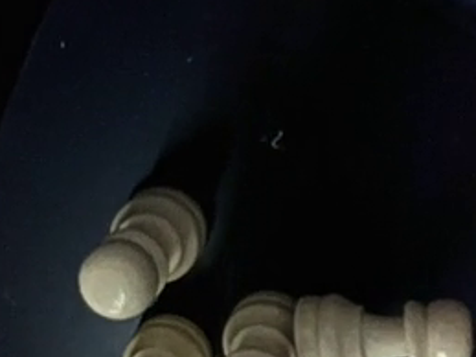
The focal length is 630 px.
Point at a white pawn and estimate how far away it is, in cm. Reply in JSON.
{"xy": [155, 241], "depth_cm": 9.4}
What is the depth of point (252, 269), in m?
0.110
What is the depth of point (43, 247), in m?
0.114
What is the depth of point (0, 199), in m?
0.112
